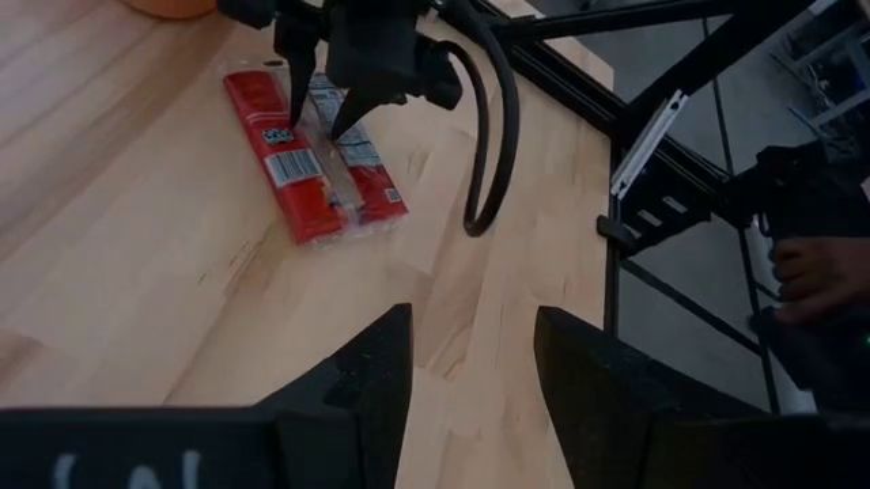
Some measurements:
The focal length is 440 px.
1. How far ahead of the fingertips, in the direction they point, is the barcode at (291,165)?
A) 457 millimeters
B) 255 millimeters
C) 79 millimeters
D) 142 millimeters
B
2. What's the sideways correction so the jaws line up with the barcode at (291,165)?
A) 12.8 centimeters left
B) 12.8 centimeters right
A
